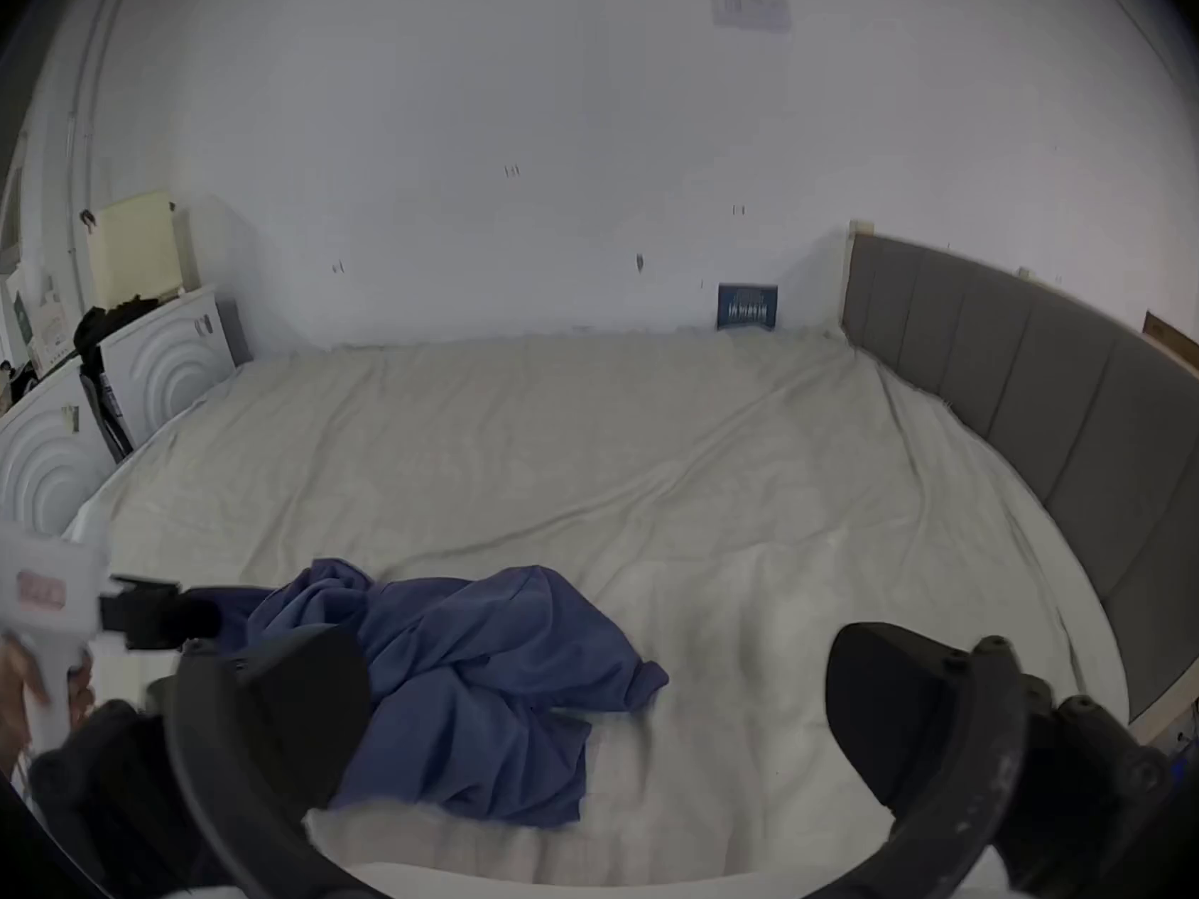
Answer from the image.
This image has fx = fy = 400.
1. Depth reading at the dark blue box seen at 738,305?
107.3 centimetres
